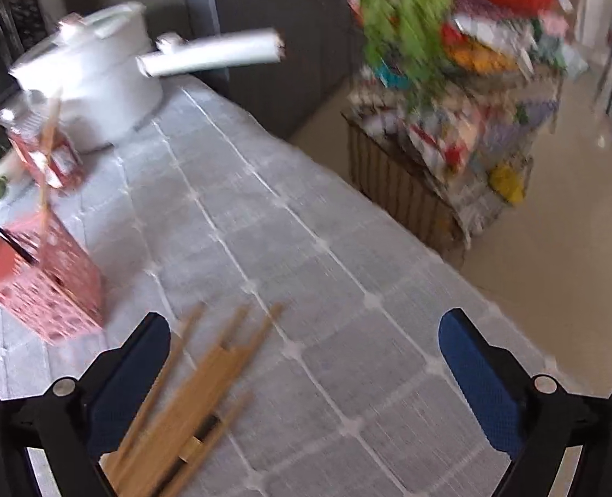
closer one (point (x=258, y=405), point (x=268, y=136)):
Point (x=258, y=405)
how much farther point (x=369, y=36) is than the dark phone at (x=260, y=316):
No dark phone in this image
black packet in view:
No
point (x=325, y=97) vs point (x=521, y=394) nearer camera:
Point (x=521, y=394)
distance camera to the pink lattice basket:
202mm
